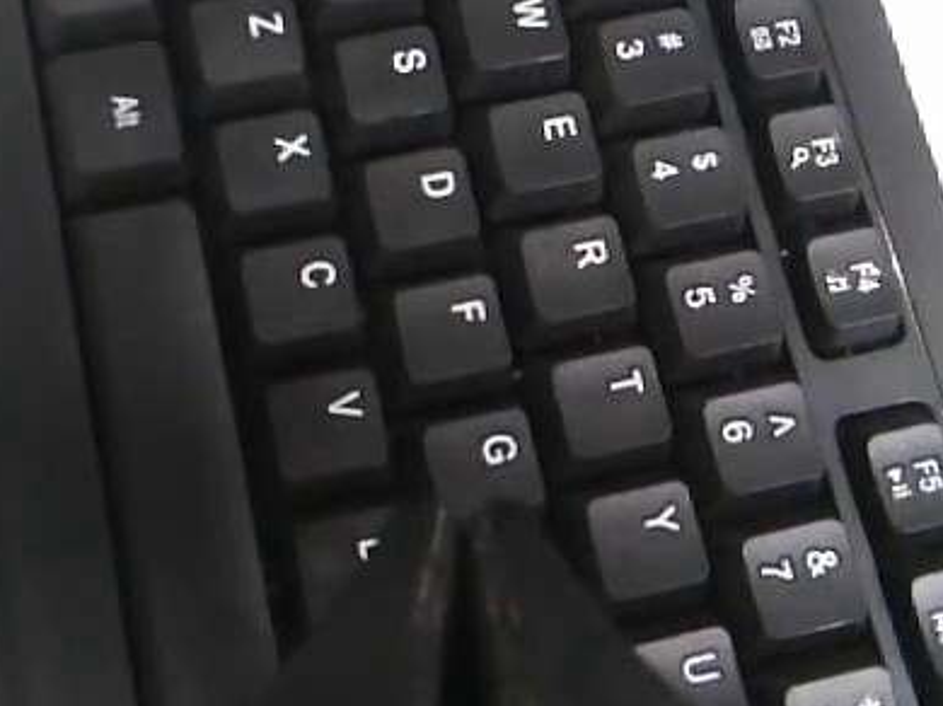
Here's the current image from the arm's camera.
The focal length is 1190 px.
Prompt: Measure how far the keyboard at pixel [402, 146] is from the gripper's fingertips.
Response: About 7.6 cm

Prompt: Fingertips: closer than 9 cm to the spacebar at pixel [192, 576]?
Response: Yes

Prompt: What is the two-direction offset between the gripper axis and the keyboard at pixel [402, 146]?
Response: 0.7 cm to the left, 3.7 cm up

